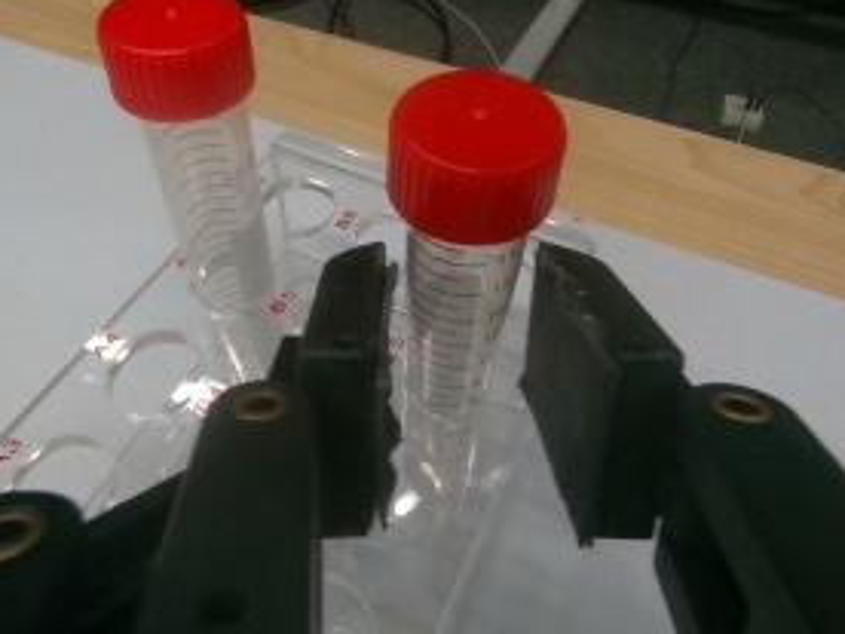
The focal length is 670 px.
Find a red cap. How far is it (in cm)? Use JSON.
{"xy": [479, 130], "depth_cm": 6.5}
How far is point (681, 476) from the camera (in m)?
0.07
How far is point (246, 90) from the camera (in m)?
0.10
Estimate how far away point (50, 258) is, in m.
0.23
